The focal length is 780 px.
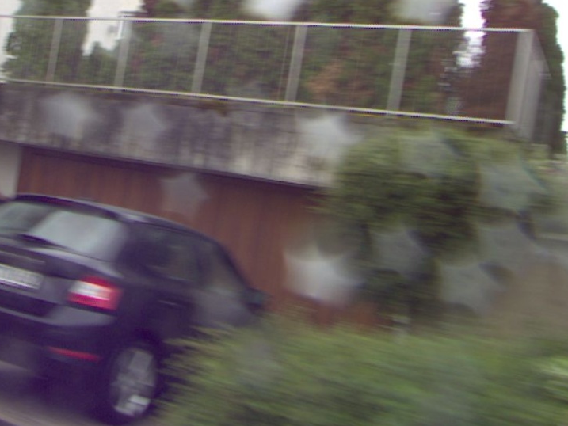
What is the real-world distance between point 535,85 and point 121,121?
191 inches

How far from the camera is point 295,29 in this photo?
10244 millimetres

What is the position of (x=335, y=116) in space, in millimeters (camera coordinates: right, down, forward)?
(536, -1040, 9049)

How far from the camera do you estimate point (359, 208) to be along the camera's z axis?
239 inches

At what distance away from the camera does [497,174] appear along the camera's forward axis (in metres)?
5.72

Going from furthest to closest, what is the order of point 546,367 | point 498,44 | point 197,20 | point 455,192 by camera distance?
point 197,20, point 498,44, point 455,192, point 546,367

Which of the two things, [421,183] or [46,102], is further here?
[46,102]

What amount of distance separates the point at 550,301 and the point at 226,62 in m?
5.69

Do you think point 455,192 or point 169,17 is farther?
point 169,17

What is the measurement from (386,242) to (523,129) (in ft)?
12.0

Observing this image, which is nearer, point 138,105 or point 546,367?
point 546,367

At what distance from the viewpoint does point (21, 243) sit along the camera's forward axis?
4998 millimetres

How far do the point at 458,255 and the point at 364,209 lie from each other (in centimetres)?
71

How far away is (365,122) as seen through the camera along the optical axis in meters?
8.92

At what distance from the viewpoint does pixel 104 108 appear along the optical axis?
10106 mm

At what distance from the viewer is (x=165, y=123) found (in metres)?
9.77

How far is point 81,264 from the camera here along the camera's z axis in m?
4.92

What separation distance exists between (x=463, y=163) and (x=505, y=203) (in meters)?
0.43

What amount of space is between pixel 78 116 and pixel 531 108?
550 cm

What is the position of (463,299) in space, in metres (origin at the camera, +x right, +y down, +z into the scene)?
(1.27, 0.60, 6.17)

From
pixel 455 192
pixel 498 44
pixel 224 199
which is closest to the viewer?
pixel 455 192

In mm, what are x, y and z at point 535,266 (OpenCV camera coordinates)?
(1760, 365, 6225)

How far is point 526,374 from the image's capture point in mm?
4452
